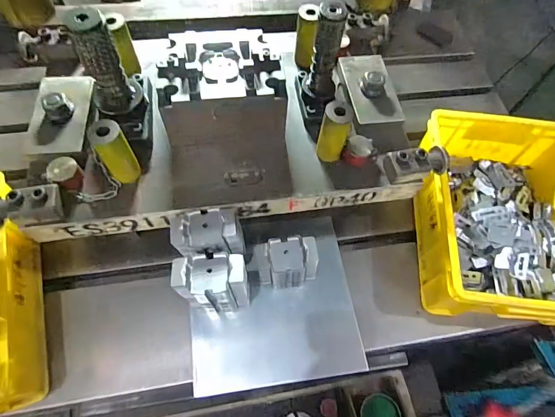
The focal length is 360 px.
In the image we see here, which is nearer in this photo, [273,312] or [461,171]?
[273,312]

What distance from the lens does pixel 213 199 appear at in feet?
1.787

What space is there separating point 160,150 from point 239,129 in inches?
5.06

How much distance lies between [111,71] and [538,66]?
201.1 cm

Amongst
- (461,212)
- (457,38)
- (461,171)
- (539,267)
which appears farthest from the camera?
(457,38)

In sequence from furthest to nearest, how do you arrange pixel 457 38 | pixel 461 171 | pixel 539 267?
1. pixel 457 38
2. pixel 461 171
3. pixel 539 267

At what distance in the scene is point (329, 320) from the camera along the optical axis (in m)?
0.597

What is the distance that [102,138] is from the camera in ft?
1.546

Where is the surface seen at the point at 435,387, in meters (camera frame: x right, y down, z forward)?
(0.609, 0.689, 1.386)

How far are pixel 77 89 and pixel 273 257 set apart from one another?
0.420 m

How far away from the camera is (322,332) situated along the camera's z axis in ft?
1.936

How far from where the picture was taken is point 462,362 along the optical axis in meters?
1.364

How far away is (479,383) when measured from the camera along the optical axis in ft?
4.363

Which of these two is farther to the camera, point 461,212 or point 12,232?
point 461,212

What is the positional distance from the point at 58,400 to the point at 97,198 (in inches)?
11.61

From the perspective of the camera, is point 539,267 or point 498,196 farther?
point 498,196

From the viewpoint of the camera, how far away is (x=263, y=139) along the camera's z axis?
0.562m

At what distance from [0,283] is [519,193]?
33.08 inches

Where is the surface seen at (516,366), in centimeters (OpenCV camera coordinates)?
(85.4, 56.3, 127.4)

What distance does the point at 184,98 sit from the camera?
498mm

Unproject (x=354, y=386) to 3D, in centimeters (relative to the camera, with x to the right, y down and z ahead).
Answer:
(14.1, 32.4, 65.9)

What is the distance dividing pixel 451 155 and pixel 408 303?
0.314 metres

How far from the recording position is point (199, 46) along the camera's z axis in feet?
1.783
